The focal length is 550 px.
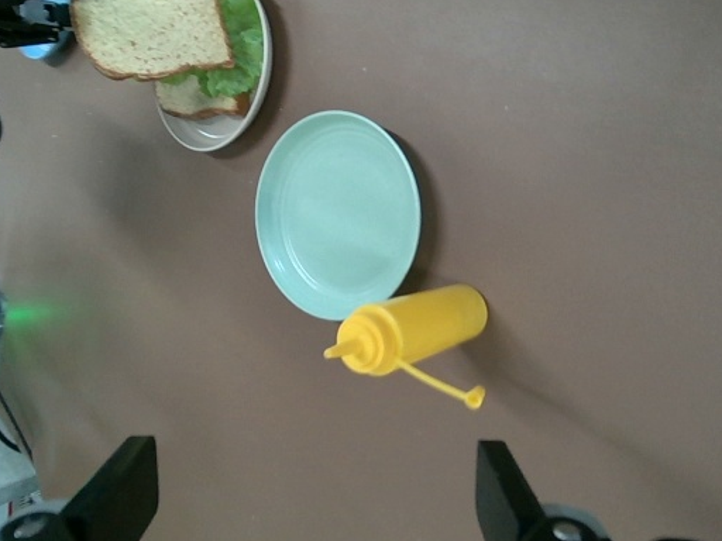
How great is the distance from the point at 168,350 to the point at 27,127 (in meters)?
0.513

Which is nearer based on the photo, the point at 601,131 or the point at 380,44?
the point at 601,131

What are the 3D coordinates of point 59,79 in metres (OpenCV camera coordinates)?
(-0.477, -0.303, 0.847)

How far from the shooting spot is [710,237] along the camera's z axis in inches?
14.16

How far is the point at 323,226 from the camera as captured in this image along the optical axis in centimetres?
54.7

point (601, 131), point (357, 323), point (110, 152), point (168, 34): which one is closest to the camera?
point (357, 323)

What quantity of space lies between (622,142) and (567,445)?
0.232 metres

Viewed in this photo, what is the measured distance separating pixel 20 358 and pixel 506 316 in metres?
0.950

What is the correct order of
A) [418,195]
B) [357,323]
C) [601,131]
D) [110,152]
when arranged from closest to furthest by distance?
1. [357,323]
2. [601,131]
3. [418,195]
4. [110,152]

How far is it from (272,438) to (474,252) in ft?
1.085

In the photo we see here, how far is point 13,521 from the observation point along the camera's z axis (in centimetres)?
10.8

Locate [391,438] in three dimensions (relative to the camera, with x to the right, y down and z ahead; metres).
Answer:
(0.029, 0.162, 0.529)

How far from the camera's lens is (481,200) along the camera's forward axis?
452 millimetres

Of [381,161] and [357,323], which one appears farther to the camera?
[381,161]

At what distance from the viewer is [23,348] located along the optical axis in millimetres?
1000

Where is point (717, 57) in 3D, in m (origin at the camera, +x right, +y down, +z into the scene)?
(0.231, -0.139, 0.348)

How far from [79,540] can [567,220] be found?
1.247ft

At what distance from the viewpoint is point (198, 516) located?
72.6 centimetres

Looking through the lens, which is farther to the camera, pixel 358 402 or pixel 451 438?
pixel 358 402

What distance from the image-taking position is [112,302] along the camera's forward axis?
0.808 m

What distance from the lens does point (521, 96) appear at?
424 mm

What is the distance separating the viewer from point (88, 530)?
0.374 feet

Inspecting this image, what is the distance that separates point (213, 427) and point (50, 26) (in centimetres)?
48.3
